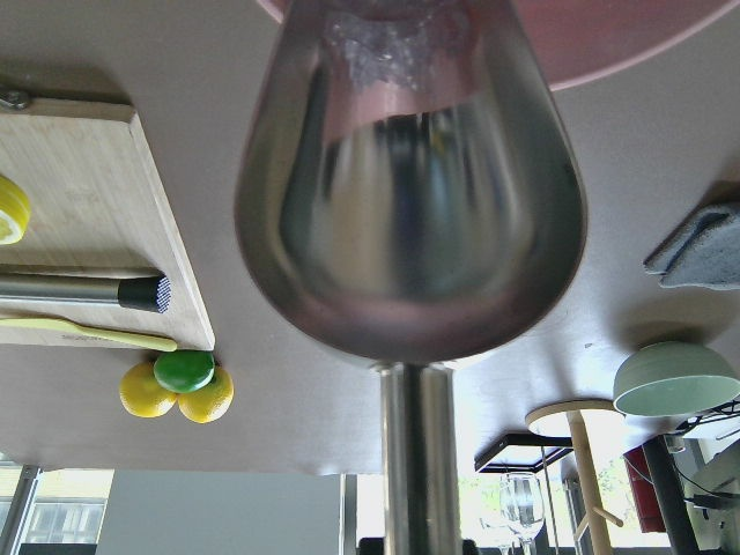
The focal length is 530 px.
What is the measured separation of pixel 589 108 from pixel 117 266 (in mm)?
381

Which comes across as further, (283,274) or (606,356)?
(606,356)

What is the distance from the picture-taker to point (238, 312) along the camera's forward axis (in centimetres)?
55.2

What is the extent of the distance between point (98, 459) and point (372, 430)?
1.892 ft

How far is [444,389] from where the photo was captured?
109 millimetres

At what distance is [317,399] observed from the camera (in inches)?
30.48

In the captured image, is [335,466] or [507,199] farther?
[335,466]

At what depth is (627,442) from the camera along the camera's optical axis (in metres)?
0.96

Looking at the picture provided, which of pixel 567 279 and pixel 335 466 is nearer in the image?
pixel 567 279

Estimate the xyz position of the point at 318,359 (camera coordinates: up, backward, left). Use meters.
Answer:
(-0.101, -0.651, 0.064)

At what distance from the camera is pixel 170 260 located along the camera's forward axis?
443 millimetres

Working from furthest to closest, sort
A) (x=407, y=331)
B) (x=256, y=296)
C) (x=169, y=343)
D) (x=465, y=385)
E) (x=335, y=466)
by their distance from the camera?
(x=335, y=466)
(x=465, y=385)
(x=169, y=343)
(x=256, y=296)
(x=407, y=331)

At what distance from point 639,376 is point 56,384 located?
0.73 meters

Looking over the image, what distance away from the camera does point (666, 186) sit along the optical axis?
0.39 m

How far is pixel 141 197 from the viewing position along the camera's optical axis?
376mm

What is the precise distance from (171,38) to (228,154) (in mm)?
87

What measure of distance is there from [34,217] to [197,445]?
0.68 m

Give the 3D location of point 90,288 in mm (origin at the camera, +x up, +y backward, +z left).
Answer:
(-11, -445, 234)

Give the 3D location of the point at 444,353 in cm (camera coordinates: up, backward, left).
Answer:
(-1.7, -11.5, -1.6)

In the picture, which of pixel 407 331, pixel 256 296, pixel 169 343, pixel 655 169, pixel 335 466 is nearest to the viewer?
pixel 407 331

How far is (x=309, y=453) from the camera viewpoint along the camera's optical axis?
1033mm

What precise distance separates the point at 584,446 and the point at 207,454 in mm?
680

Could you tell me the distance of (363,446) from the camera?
3.236 feet
